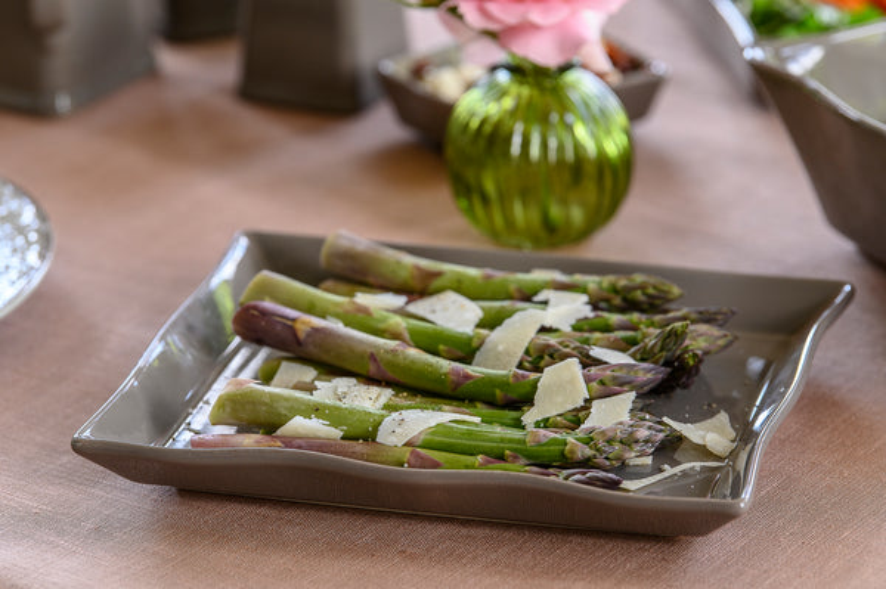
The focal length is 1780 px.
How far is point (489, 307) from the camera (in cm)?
67.4
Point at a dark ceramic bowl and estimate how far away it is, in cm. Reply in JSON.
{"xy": [440, 108], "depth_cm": 86.4}
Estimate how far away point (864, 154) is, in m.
0.713
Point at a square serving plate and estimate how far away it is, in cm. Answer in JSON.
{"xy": [510, 498], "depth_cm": 57.6}
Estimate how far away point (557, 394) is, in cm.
61.5
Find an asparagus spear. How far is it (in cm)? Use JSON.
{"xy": [449, 337], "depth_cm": 65.2}
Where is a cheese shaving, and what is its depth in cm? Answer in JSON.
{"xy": [666, 474], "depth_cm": 59.3}
